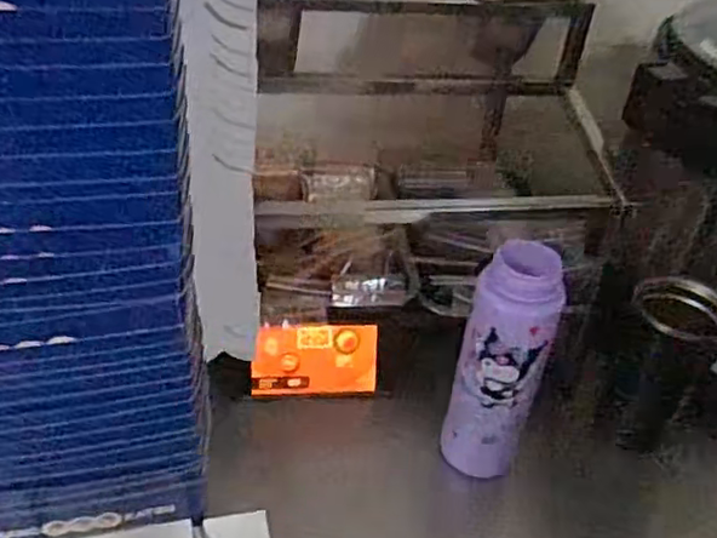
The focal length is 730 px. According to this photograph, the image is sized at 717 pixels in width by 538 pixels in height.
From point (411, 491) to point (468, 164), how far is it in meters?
0.36

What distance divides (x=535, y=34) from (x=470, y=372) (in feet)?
1.19

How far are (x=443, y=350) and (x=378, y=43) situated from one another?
346mm

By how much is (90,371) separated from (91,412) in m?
0.04

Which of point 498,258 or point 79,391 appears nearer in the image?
point 79,391

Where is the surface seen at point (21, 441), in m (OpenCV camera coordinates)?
(-0.234, 0.120, 0.507)

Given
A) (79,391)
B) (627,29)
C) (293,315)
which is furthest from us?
(627,29)

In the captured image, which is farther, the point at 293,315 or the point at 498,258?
the point at 293,315

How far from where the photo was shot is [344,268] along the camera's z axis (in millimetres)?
734

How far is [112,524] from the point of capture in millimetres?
567

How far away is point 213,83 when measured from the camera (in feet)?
1.61

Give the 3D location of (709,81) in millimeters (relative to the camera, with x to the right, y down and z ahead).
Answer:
(321, -171, 669)

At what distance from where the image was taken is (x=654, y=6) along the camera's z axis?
36.27 inches

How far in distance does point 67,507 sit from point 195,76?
0.33 metres

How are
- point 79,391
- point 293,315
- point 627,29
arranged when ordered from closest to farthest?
point 79,391, point 293,315, point 627,29

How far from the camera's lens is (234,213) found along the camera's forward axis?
0.56 m

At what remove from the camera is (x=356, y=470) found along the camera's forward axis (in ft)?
2.46

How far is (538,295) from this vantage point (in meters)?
0.56

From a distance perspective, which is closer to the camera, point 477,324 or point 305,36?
point 477,324

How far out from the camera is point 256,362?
70.0 centimetres

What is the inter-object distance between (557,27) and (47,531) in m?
0.63

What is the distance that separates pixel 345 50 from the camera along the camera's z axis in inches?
31.98

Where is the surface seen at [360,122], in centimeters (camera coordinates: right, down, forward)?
(0.2, -16.9, 84.4)
